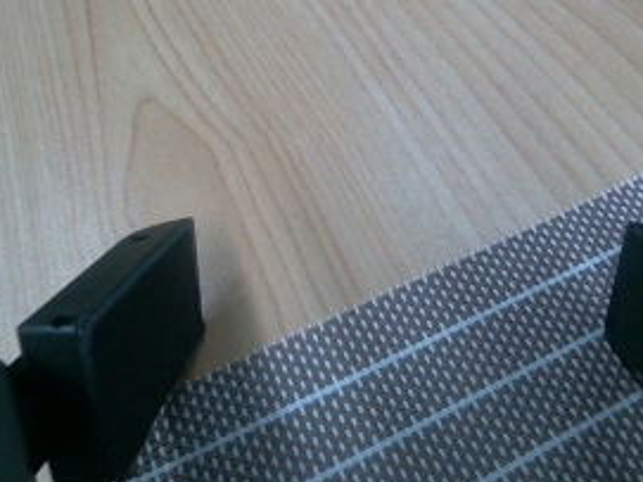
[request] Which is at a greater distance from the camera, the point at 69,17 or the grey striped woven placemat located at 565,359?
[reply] The point at 69,17, I'd say.
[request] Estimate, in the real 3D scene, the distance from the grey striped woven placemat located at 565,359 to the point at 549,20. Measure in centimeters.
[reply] My estimate is 9.5 centimeters.
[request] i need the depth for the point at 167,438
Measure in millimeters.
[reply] 95 millimeters, roughly.
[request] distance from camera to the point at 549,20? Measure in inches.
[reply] Around 5.4 inches.
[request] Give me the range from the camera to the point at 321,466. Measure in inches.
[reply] Roughly 3.6 inches.
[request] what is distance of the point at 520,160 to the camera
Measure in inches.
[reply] Depth: 4.6 inches.
